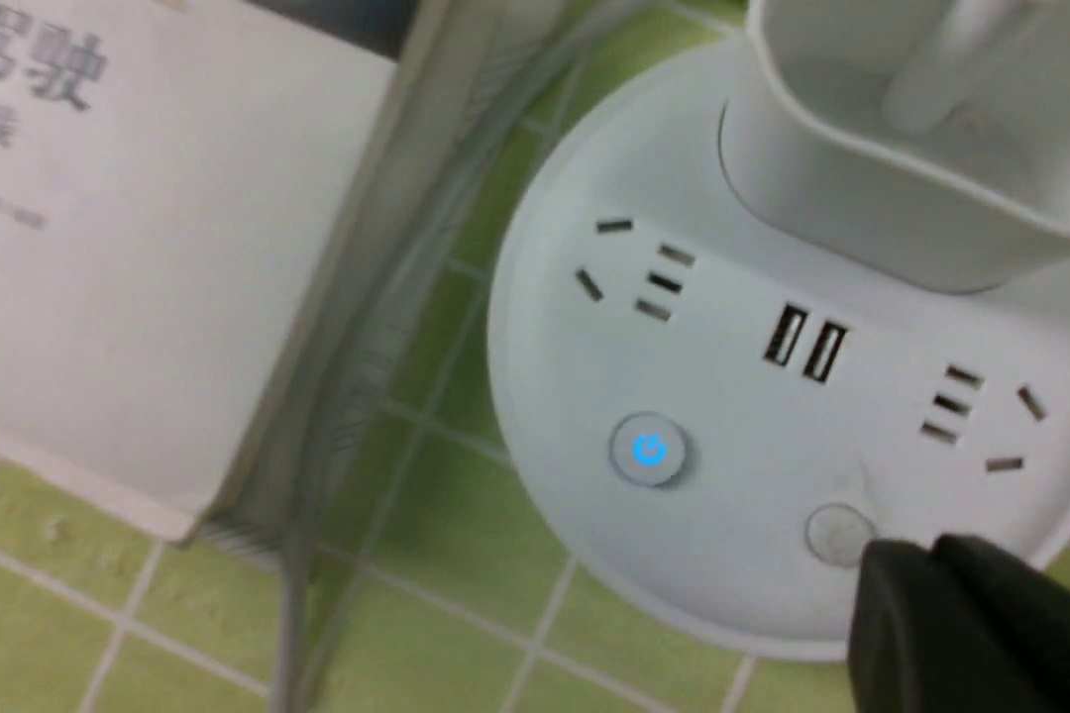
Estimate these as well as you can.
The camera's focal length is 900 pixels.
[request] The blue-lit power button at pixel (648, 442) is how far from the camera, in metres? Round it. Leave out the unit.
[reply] 0.18
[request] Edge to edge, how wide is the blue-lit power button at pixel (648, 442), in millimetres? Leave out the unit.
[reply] 15
